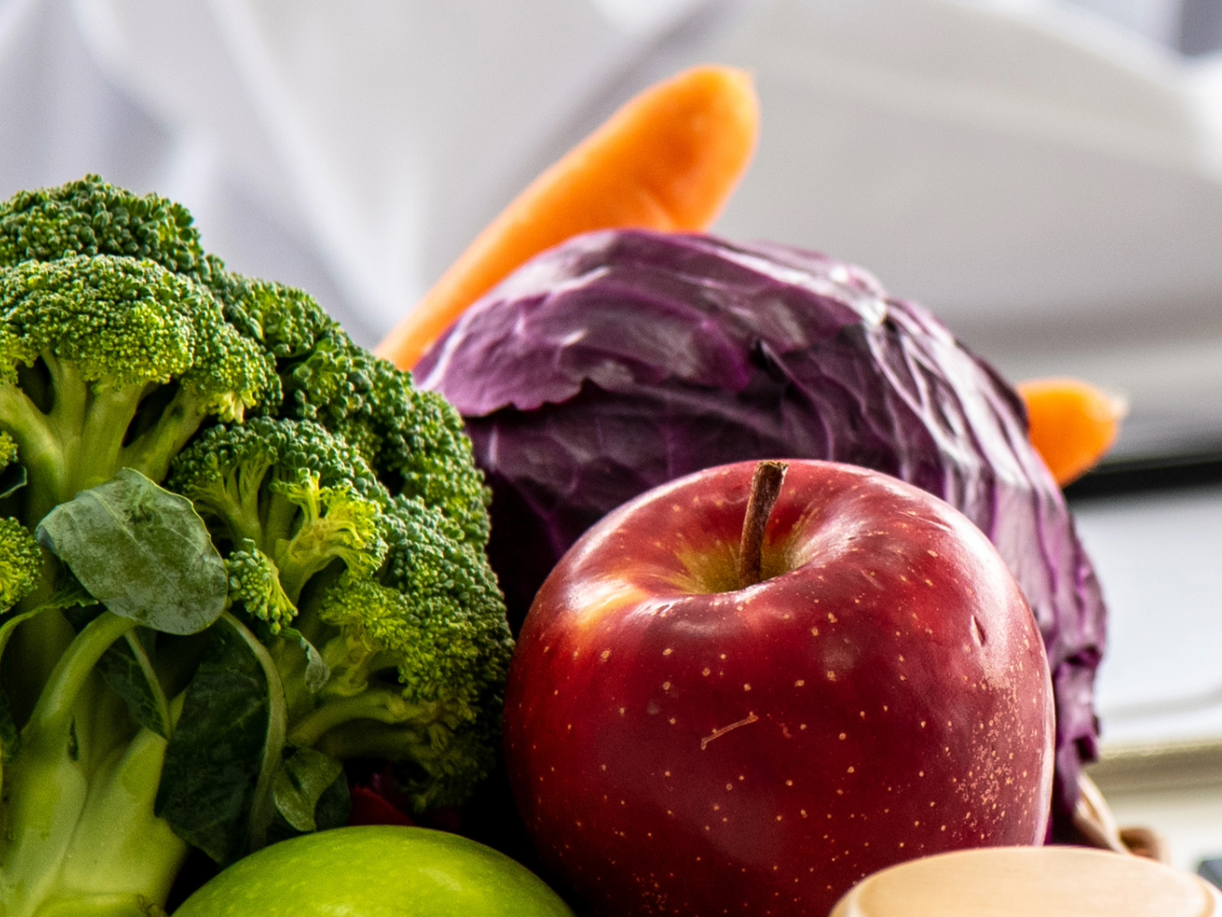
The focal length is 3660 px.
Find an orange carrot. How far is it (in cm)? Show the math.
Location: (607, 191)
Endpoints: (377, 346), (755, 91)
Apparent span = sqrt((755 - 377)^2 + (346 - 91)^2) = 456 px
Actual span: about 7.1 cm
Distance = focal length * actual span / apparent span = 3660 * 7.1 / 456 = 57.0 cm
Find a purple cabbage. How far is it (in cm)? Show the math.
Location: (752, 391)
Endpoints: (462, 316), (1075, 529)
Apparent span = sqrt((1075 - 462)^2 + (529 - 316)^2) = 649 px
Actual span: about 9.3 cm
Distance = focal length * actual span / apparent span = 3660 * 9.3 / 649 = 52.4 cm
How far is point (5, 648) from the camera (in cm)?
44.6
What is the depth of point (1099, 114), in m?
0.928
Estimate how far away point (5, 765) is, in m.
0.444
